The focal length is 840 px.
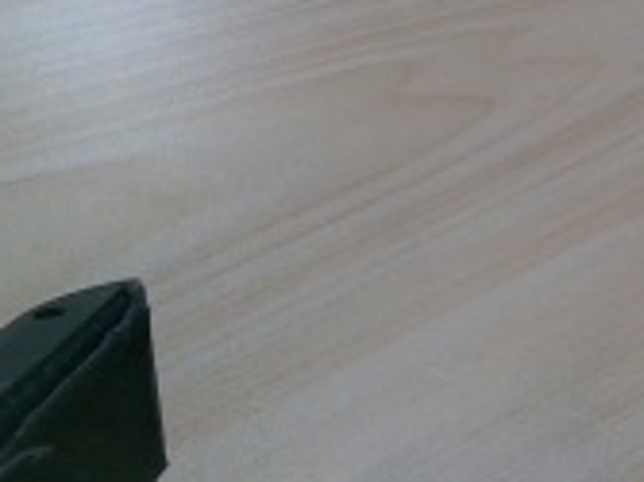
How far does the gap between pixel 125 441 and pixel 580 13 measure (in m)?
0.206

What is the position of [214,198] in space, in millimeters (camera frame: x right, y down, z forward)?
(-22, -9, 186)

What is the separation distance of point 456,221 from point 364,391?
0.049 m

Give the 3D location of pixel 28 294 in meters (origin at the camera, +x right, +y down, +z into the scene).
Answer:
(-0.054, 0.010, 0.168)

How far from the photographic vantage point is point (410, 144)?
201 mm

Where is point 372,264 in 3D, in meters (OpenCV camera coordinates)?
(0.011, 0.005, 0.176)

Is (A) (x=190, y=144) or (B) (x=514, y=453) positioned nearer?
(B) (x=514, y=453)

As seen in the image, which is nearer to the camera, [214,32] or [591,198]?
[591,198]

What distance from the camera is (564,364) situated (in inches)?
6.37

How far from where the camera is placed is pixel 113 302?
8.3 cm

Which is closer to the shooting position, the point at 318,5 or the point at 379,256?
the point at 379,256

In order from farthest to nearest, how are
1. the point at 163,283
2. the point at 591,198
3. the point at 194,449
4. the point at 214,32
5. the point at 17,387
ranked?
the point at 214,32 → the point at 591,198 → the point at 163,283 → the point at 194,449 → the point at 17,387

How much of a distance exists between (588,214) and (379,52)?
7.2 cm

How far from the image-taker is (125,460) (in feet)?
0.270

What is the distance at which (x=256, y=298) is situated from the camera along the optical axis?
169 millimetres

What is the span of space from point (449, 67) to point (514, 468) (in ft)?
0.377

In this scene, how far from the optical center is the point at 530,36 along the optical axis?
233 millimetres

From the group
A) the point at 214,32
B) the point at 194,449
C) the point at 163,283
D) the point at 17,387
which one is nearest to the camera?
the point at 17,387

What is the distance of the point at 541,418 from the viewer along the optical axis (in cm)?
15.3

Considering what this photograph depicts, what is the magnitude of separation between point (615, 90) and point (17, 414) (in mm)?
191

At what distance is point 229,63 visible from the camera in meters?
0.216

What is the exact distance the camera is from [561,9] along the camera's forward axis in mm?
244
